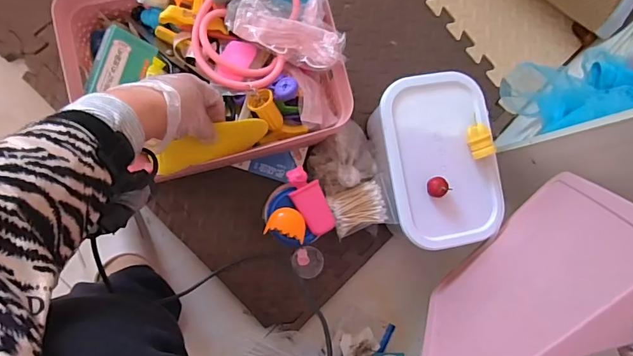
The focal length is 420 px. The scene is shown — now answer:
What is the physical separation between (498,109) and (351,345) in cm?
50.6

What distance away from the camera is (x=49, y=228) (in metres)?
0.28

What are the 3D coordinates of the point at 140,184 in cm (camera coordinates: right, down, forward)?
(-16.5, 0.7, 38.7)

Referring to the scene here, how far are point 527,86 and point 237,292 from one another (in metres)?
0.63

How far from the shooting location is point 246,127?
53.6cm

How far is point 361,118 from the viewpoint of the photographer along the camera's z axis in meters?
0.75

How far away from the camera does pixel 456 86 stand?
2.096ft

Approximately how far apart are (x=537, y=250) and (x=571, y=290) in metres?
0.13

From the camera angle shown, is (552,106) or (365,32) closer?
(552,106)

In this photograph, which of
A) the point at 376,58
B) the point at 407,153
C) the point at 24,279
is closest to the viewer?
the point at 24,279

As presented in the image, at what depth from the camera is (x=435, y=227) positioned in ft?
2.01

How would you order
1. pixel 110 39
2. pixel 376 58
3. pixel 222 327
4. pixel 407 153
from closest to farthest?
1. pixel 110 39
2. pixel 407 153
3. pixel 222 327
4. pixel 376 58

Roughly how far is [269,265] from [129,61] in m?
0.36

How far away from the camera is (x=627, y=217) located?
37.5 centimetres

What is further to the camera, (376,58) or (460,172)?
(376,58)

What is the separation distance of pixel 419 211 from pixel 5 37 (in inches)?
26.90

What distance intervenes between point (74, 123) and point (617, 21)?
2.903 ft

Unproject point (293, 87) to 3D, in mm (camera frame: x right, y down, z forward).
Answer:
(-31, -118, 563)

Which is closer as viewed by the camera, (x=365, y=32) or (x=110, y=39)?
(x=110, y=39)

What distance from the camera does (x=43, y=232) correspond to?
0.27 m

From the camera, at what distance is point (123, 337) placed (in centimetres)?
26.7

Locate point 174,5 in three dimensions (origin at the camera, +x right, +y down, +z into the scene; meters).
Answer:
(-0.188, -0.225, 0.561)

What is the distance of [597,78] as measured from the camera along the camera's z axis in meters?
0.69
